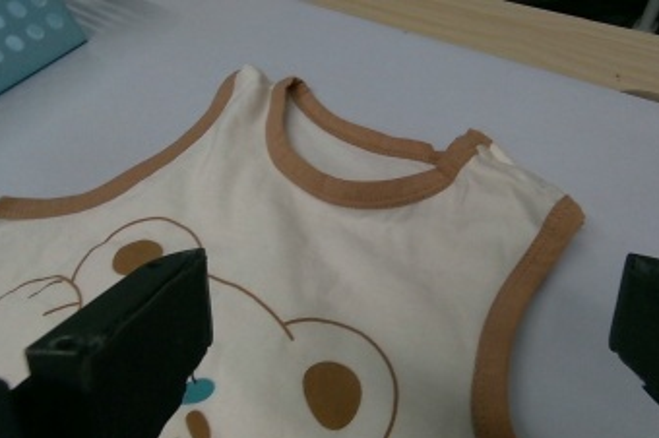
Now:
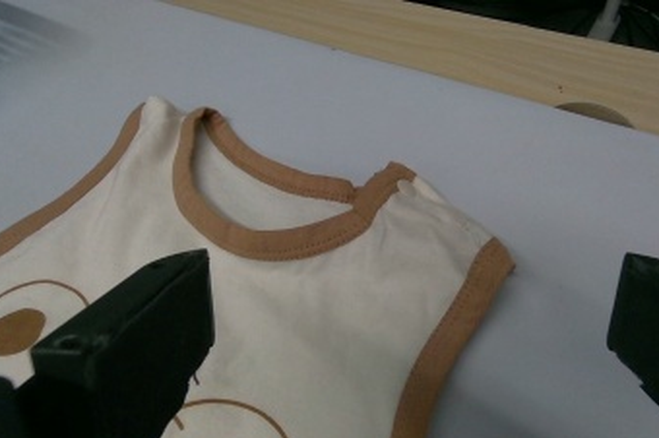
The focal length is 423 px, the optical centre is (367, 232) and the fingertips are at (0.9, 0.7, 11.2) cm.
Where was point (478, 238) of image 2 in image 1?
[553, 194]
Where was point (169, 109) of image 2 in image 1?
[262, 77]
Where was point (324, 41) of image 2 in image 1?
[397, 25]
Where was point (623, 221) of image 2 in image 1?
out of view
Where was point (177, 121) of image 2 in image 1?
[267, 88]
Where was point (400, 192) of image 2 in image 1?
[479, 155]
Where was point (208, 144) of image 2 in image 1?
[295, 109]
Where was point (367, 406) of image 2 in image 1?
[454, 329]
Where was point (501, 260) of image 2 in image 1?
[574, 213]
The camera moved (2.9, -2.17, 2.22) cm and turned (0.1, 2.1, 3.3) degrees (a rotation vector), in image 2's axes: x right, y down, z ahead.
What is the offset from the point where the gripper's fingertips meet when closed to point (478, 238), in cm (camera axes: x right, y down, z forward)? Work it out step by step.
In image 1: (553, 194)
Lens distortion: small
With the camera's turn undone = (553, 194) rotated by (-0.1, -2.1, -3.3) degrees = (532, 185)
Disparity in x = 532 - 478 = 54 px
Pixels from centre = 532 - 367 = 165 px
Depth = (focal length * move right - pixels from centre * move ahead) / disparity = (423 * 2.9 - 165 * 2.22) / 54 = (1226.7 - 366.3) / 54 = 860.4 / 54 = 15.9 cm
Right of the camera = (x - centre x) * depth / focal length = (478 - 367) * 15.9 / 423 = 4.2 cm
Down from the camera = (y - centre y) * depth / focal length = (238 - 232) * 15.9 / 423 = 0.2 cm
From the fingertips = (right, down, depth) - fingertips = (4.2, 0.2, 15.9) - (0.9, 0.7, 11.2) = (3.3, -0.5, 4.7) cm
If I closed now, would that point be between the fingertips? no
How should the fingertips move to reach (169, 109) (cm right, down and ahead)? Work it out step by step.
In image 1: (262, 77)
Lens distortion: small
With the camera's turn undone = (262, 77) rotated by (-0.1, -2.1, -3.3) degrees = (237, 83)
Disparity in x = 237 - 169 = 68 px
Pixels from centre = 237 - 367 = -130 px
Depth = (focal length * move right - pixels from centre * move ahead) / disparity = (423 * 2.9 - (-130) * 2.22) / 68 = (1226.7 - (-288.6)) / 68 = 1515.3 / 68 = 22.3 cm
Right of the camera = (x - centre x) * depth / focal length = (169 - 367) * 22.3 / 423 = -10.4 cm
Down from the camera = (y - centre y) * depth / focal length = (109 - 232) * 22.3 / 423 = -6.5 cm
From the fingertips = (right, down, depth) - fingertips = (-10.4, -6.5, 22.3) - (0.9, 0.7, 11.2) = (-11.3, -7.2, 11.1) cm
If I closed now, would that point be between the fingertips? no
